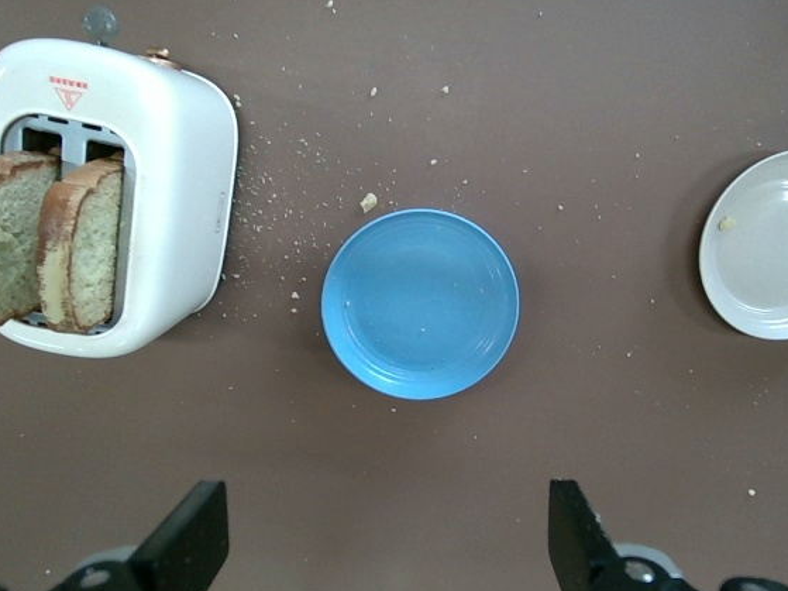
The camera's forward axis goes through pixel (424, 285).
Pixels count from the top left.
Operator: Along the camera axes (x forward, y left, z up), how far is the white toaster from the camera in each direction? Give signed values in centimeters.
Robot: (37.8, 17.8, 9.2)
